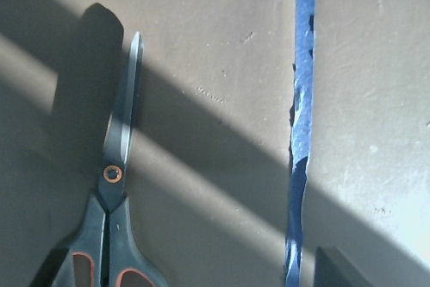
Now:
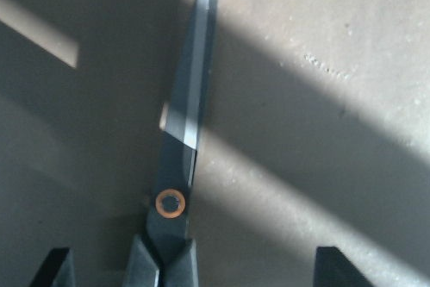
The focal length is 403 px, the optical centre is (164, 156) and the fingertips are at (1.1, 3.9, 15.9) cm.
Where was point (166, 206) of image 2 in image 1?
[110, 175]
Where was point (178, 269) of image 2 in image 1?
[117, 213]
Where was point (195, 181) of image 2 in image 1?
[128, 161]
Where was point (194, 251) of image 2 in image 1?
[127, 203]
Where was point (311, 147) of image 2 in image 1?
[201, 143]
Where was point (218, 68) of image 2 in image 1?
[143, 93]
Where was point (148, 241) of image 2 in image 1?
[99, 196]
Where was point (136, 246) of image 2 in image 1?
[91, 199]
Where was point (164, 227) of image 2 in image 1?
[109, 188]
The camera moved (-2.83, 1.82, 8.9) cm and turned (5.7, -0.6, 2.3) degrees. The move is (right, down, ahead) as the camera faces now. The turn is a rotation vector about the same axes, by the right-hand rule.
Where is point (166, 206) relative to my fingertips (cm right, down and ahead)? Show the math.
Match in image 1: (110, 175)
Lens distortion: small
With the camera's turn undone = (110, 175) rotated by (-5.7, 0.6, -2.3) degrees = (115, 218)
Parallax in x = 115 − 166 = -51 px
Pixels from centre = 115 − 164 = -49 px
Depth = (focal length × move right − pixels from centre × move ahead) / parallax = (403 × (-2.83) − (-49) × 8.9) / (-51) = (-1140.49 − (-436.1)) / (-51) = -704.39 / (-51) = 13.8 cm
Right of the camera = (x − centre x) × depth / focal length = (166 − 164) × 13.8 / 403 = 0.1 cm
Down from the camera = (y − centre y) × depth / focal length = (206 − 156) × 13.8 / 403 = 1.7 cm
From the fingertips = (right, down, depth) − fingertips = (0.1, 1.7, 13.8) − (1.1, 3.9, 15.9) = (-1.0, -2.2, -2.1) cm
If I closed now, would that point be between the fingertips? no
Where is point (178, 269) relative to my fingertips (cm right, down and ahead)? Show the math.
Match in image 1: (117, 213)
Lens distortion: small
With the camera's turn undone = (117, 213) rotated by (-5.7, 0.6, -2.3) degrees = (124, 256)
Parallax in x = 124 − 178 = -54 px
Pixels from centre = 124 − 164 = -40 px
Depth = (focal length × move right − pixels from centre × move ahead) / parallax = (403 × (-2.83) − (-40) × 8.9) / (-54) = (-1140.49 − (-356)) / (-54) = -784.49 / (-54) = 14.5 cm
Right of the camera = (x − centre x) × depth / focal length = (178 − 164) × 14.5 / 403 = 0.5 cm
Down from the camera = (y − centre y) × depth / focal length = (269 − 156) × 14.5 / 403 = 4.1 cm
From the fingertips = (right, down, depth) − fingertips = (0.5, 4.1, 14.5) − (1.1, 3.9, 15.9) = (-0.6, 0.2, -1.4) cm
If I closed now, would that point be between the fingertips? yes
